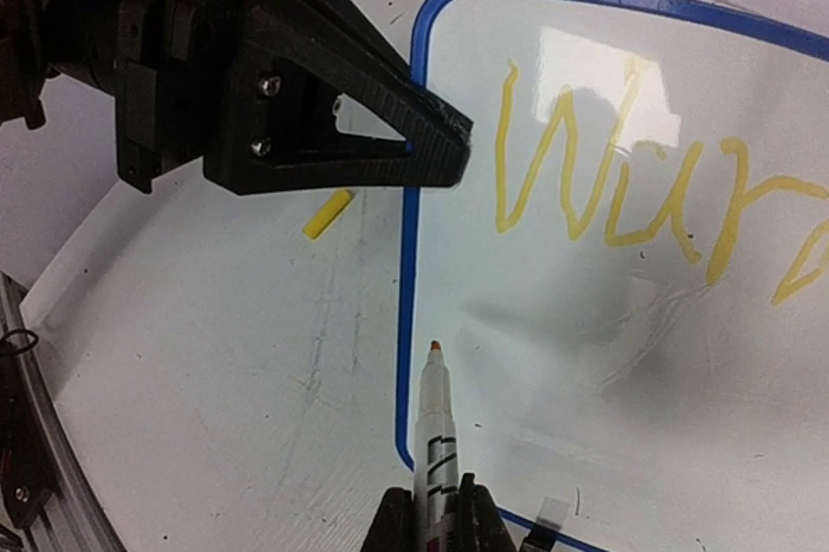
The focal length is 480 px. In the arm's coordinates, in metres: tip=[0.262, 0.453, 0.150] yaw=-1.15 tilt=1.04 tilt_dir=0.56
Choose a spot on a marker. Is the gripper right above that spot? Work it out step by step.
Marker: pixel (435, 477)
Where the gripper would land: (500, 519)
Gap right in the image ≈ -0.001 m
Gap up in the image ≈ 0.006 m
Image right, in the arm's axes = (cos(yaw), sin(yaw)) = (cos(-1.15), sin(-1.15)) = (0.408, -0.913)
Image up, in the arm's axes = (-sin(yaw), cos(yaw)) = (0.913, 0.408)
Move = gap right · image right + gap up · image up = -0.001 · (0.408, -0.913) + 0.006 · (0.913, 0.408) = (0.005, 0.003) m
New position = tip + move = (0.262, 0.453) + (0.005, 0.003) = (0.267, 0.456) m
Distance to move = √(0.005² + 0.003²) = 0.006 m
Lined up (within 0.02 m)? 0.006 < 0.02, so yes
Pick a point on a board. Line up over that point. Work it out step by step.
Board: pixel (648, 273)
Where the gripper would land: (500, 519)
Gap right in the image ≈ 0.057 m
Gap up in the image ≈ 0.059 m
Image right, in the arm's axes = (cos(yaw), sin(yaw)) = (cos(-1.15), sin(-1.15)) = (0.408, -0.913)
Image up, in the arm's axes = (-sin(yaw), cos(yaw)) = (0.913, 0.408)
Move = gap right · image right + gap up · image up = 0.057 · (0.408, -0.913) + 0.059 · (0.913, 0.408) = (0.077, -0.028) m
New position = tip + move = (0.262, 0.453) + (0.077, -0.028) = (0.339, 0.425) m
Distance to move = √(0.077² + (-0.028)²) = 0.082 m
Lined up before the move (within 0.02 m)? 0.082 ≥ 0.02, so no
